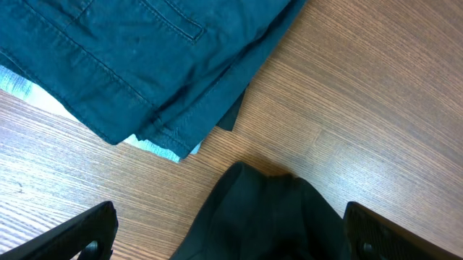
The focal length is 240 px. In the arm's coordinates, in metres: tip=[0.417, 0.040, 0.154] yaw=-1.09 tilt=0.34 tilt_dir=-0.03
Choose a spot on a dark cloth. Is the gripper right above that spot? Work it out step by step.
Dark cloth: at (147, 64)
Where the gripper would land: (205, 137)
Offset right in the image ≈ -0.044 m
Offset up in the image ≈ 0.067 m
Image right, in the arm's axes = (cos(yaw), sin(yaw)) = (cos(-1.09), sin(-1.09)) = (0.462, -0.887)
Image up, in the arm's axes = (-sin(yaw), cos(yaw)) = (0.887, 0.462)
Move = offset right · image right + offset up · image up = -0.044 · (0.462, -0.887) + 0.067 · (0.887, 0.462) = (0.039, 0.070) m
New position = tip + move = (0.417, 0.040) + (0.039, 0.070) = (0.456, 0.110) m
Length of the move = √(0.039² + 0.070²) = 0.080 m
Lined up (within 0.02 m)? 0.080 ≥ 0.02, so no
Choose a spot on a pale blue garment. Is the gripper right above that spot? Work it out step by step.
Pale blue garment: at (24, 89)
Where the gripper would land: (205, 137)
Offset right in the image ≈ -0.158 m
Offset up in the image ≈ 0.050 m
Image right, in the arm's axes = (cos(yaw), sin(yaw)) = (cos(-1.09), sin(-1.09)) = (0.462, -0.887)
Image up, in the arm's axes = (-sin(yaw), cos(yaw)) = (0.887, 0.462)
Move = offset right · image right + offset up · image up = -0.158 · (0.462, -0.887) + 0.050 · (0.887, 0.462) = (-0.029, 0.163) m
New position = tip + move = (0.417, 0.040) + (-0.029, 0.163) = (0.388, 0.203) m
Length of the move = √((-0.029)² + 0.163²) = 0.166 m
Lined up (within 0.02 m)? 0.166 ≥ 0.02, so no
